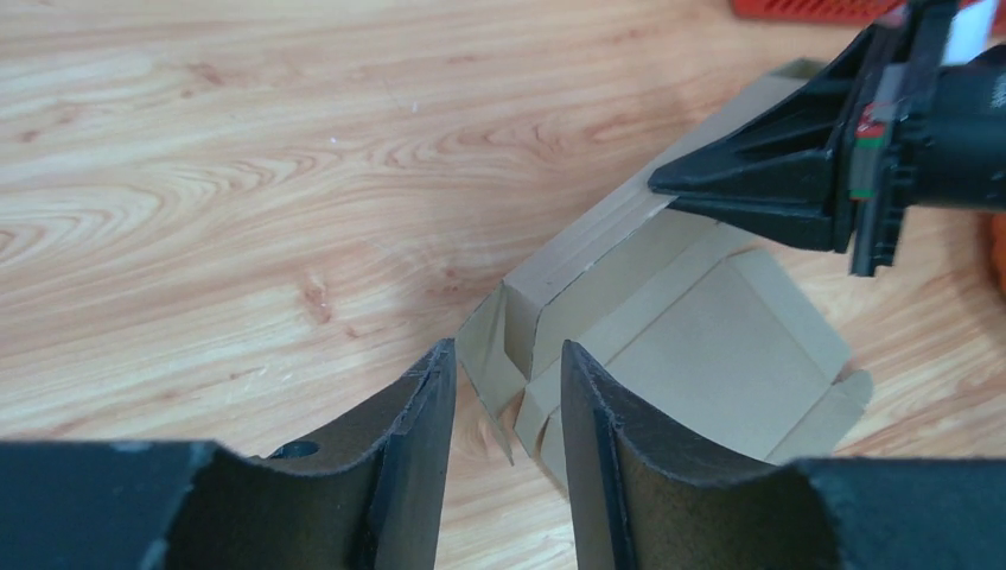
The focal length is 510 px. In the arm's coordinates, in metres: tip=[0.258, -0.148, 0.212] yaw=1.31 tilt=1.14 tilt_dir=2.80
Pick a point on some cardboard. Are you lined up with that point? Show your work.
Cardboard: pixel (686, 309)
Going straight down, the gripper lands at: (456, 387)
Error right in the picture ≈ 0.170 m
Error up in the picture ≈ 0.061 m
Picture right, in the arm's axes = (cos(yaw), sin(yaw)) = (cos(1.31), sin(1.31)) = (0.258, 0.966)
Picture up, in the arm's axes = (-sin(yaw), cos(yaw)) = (-0.966, 0.258)
Move = error right × picture right + error up × picture up = 0.170 × (0.258, 0.966) + 0.061 × (-0.966, 0.258) = (-0.015, 0.180) m
Target = tip + move = (0.258, -0.148) + (-0.015, 0.180) = (0.243, 0.032) m
Distance to move = √((-0.015)² + 0.180²) = 0.181 m
Lined up (within 0.02 m)? 0.181 ≥ 0.02, so no
